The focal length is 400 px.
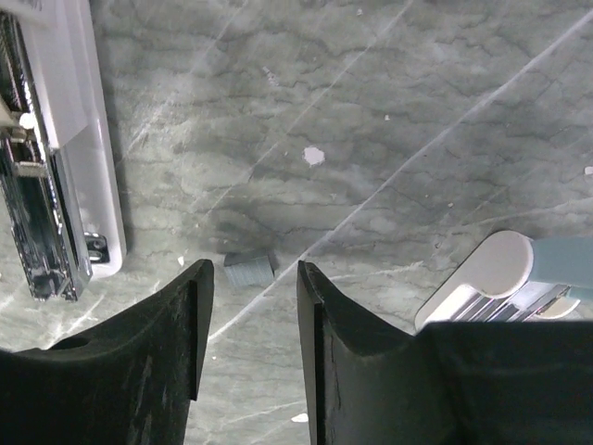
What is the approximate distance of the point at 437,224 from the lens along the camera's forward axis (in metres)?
0.16

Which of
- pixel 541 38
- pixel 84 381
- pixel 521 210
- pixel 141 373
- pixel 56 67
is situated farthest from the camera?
pixel 521 210

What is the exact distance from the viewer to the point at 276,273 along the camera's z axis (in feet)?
0.55

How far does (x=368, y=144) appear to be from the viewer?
5.40 inches

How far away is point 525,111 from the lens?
0.438 feet

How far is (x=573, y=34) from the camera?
0.398 ft

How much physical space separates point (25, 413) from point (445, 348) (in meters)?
0.04

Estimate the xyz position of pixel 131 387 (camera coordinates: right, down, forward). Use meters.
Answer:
(-0.028, 0.028, 0.066)

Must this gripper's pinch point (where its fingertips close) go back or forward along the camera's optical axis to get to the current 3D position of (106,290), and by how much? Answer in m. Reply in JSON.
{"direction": "forward", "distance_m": 0.019}

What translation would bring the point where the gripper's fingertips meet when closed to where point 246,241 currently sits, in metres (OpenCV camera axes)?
(-0.004, -0.011, 0.008)

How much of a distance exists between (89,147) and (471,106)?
121mm

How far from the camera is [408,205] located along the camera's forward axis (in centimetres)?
15.2

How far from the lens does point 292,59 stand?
0.395ft

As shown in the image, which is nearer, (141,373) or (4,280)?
(141,373)

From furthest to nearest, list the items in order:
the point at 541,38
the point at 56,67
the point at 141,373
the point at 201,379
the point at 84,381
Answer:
the point at 201,379
the point at 541,38
the point at 56,67
the point at 141,373
the point at 84,381

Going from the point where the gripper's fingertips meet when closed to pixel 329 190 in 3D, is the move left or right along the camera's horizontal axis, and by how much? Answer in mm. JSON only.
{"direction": "right", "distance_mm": 27}

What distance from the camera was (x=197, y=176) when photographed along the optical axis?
0.460 feet

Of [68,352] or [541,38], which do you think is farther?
[541,38]

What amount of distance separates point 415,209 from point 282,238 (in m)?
0.05

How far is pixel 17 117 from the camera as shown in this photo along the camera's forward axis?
9.4 centimetres

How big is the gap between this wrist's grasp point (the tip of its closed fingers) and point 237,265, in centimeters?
1.3

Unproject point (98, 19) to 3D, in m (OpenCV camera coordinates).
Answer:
(-0.057, -0.058, 0.111)

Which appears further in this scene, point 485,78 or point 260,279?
point 260,279

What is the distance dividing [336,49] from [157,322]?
0.09 m

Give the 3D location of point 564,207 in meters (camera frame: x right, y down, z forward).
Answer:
(0.100, -0.006, 0.155)

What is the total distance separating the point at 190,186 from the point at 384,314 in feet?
0.34

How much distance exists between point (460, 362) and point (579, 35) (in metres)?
0.13
